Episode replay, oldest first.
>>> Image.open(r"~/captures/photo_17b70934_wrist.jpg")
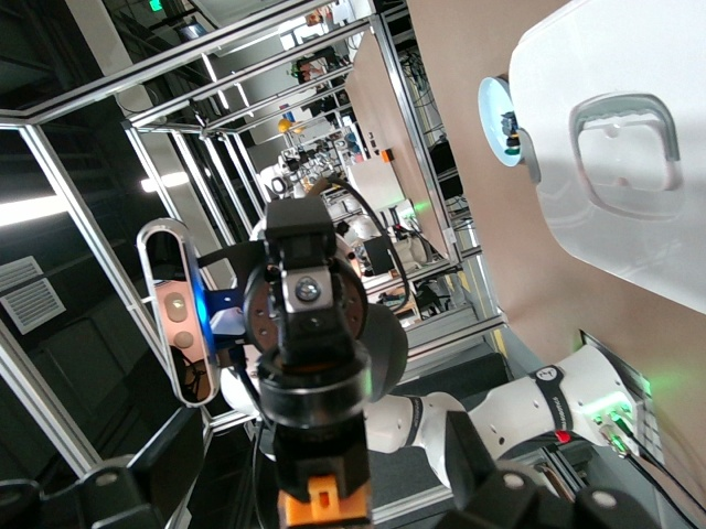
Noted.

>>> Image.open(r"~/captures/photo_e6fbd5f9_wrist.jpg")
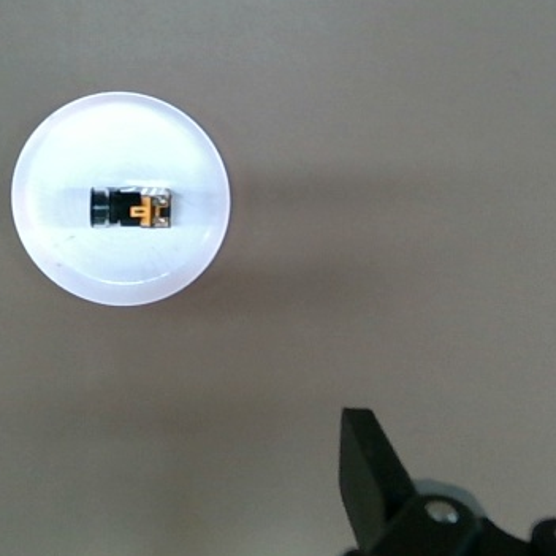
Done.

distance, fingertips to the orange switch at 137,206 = 0.351 m.
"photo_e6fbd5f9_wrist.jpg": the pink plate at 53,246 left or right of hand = Left.
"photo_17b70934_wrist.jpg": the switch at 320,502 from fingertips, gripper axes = 0.004 m to the left, 0.037 m down, 0.005 m forward.
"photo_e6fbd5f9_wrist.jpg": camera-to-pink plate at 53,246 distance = 0.541 m.
